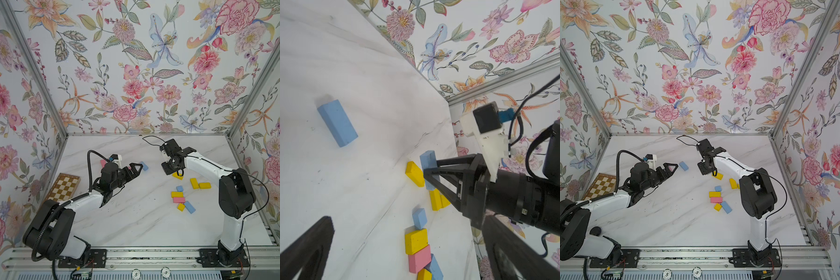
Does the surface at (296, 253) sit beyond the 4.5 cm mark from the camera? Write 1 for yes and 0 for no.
1

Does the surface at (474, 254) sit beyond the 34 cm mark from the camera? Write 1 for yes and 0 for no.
1

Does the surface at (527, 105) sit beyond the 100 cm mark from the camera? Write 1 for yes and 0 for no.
0

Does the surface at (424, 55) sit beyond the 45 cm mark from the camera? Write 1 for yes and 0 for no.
1

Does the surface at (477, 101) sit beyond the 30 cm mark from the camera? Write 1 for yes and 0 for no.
1

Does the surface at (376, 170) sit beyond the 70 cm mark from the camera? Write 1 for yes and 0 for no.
0

